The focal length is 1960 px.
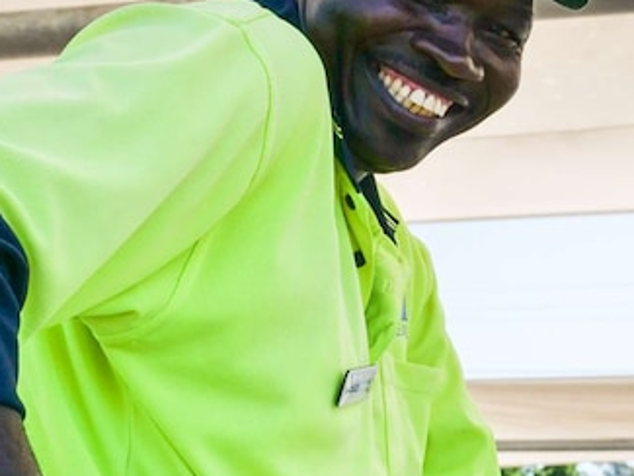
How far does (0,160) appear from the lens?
1420 mm

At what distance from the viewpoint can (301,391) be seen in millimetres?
1721

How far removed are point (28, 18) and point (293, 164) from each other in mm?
4816

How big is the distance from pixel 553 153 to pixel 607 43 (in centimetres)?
225

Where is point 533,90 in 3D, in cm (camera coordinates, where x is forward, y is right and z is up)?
(901, 100, 68)

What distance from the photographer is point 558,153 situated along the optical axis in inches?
410

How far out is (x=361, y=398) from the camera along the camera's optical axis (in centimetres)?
185

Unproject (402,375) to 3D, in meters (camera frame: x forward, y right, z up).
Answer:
(2.21, 0.10, -0.16)

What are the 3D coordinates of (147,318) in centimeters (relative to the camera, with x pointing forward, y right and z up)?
(162, -14, -7)

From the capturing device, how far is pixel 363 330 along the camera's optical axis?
190cm

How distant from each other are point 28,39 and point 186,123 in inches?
196

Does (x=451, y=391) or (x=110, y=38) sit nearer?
(x=110, y=38)

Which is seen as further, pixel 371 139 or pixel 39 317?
pixel 371 139

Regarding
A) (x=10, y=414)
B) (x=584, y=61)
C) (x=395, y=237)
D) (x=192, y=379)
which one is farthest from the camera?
(x=584, y=61)

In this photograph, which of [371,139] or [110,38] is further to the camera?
[371,139]

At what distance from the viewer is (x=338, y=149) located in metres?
1.94

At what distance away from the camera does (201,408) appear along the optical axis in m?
1.67

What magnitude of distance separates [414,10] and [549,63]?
6.70 metres

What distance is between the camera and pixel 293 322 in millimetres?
1716

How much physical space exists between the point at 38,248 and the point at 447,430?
1026 millimetres

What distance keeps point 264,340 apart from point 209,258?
9cm

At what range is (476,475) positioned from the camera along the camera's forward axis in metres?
2.36

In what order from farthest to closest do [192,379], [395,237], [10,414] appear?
[395,237] > [192,379] > [10,414]
